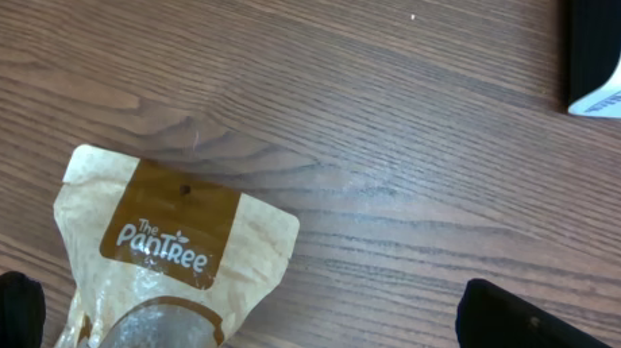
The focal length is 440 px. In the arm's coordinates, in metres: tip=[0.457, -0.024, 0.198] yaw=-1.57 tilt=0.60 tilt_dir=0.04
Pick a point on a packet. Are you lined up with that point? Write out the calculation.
Packet: at (180, 244)
Going straight down, the gripper lands at: (251, 240)
Gap right in the image ≈ -0.041 m
Gap up in the image ≈ -0.001 m
Image right, in the arm's axes = (cos(yaw), sin(yaw)) = (cos(-1.57), sin(-1.57)) = (0.001, -1.000)
Image up, in the arm's axes = (-sin(yaw), cos(yaw)) = (1.000, 0.001)
Move = gap right × image right + gap up × image up = -0.041 × (0.001, -1.000) + (-0.001) × (1.000, 0.001) = (-0.001, 0.041) m
Goal = tip + move = (0.457, -0.024) + (-0.001, 0.041) = (0.456, 0.017) m
Distance to move = √((-0.001)² + 0.041²) = 0.041 m
Lined up (within 0.02 m)? 0.041 ≥ 0.02, so no
